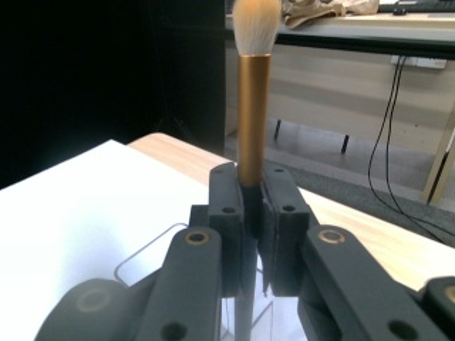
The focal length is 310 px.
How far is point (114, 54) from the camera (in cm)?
132.5
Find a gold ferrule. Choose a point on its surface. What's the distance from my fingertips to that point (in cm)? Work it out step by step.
Where the fingertips would meet: pixel (244, 188), depth ≈ 11.2 cm
Gold ferrule: pixel (255, 64), depth ≈ 8.0 cm
Ahead = object depth − fingertip depth = 8.0 − 11.2 = -3.2 cm
Right of the fingertips ≈ 0.0 cm
Down from the fingertips ≈ -3.4 cm
Distance = √(ahead² + right² + down²) = √((-3.2)² + 0.0² + (-3.4)²) = 4.7 cm
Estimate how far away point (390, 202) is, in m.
1.40
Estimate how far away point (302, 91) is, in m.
1.49
